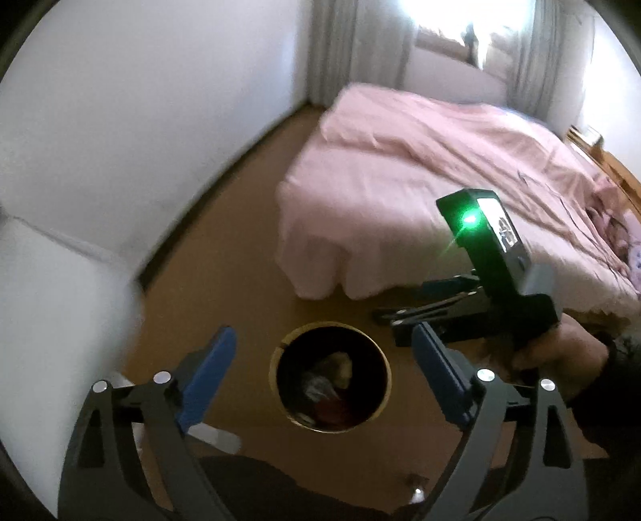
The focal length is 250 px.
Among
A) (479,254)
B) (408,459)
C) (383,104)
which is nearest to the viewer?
(479,254)

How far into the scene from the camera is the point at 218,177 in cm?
119.5

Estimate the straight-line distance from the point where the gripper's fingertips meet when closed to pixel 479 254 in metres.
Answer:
0.117

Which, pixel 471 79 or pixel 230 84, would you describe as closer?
pixel 230 84

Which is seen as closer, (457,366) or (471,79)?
(457,366)

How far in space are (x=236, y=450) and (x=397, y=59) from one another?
3039mm

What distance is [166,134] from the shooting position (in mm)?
703

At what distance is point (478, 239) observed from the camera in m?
0.144

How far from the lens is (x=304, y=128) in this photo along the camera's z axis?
195.7cm

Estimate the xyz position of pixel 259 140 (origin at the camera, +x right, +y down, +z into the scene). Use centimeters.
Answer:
(-44.3, -85.4, 157.2)

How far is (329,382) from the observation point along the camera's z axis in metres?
0.584

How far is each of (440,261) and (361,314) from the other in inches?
14.74

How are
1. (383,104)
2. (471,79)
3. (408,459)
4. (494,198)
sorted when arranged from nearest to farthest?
(494,198)
(408,459)
(383,104)
(471,79)

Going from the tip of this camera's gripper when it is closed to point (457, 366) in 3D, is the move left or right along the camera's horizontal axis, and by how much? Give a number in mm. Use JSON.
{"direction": "right", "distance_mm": 58}

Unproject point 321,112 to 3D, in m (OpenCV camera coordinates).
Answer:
(0.000, -1.634, 2.361)

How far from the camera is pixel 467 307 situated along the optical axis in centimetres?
15.0

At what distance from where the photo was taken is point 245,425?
21.49 inches

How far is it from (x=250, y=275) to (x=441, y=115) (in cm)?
165.9

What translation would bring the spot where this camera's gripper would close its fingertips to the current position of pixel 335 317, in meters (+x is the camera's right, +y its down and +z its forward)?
(0.047, 0.157, 0.681)

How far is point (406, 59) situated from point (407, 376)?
8.887 feet

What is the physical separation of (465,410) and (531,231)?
0.842m

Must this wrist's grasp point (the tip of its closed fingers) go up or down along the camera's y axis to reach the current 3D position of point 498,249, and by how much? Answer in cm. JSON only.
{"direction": "up", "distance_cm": 4.2}

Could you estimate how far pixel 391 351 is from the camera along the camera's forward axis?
743mm

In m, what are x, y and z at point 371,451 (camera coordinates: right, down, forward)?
(0.139, 0.534, 0.526)

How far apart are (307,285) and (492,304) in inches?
19.76

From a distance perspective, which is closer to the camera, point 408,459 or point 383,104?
point 408,459

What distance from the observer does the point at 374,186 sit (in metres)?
0.584
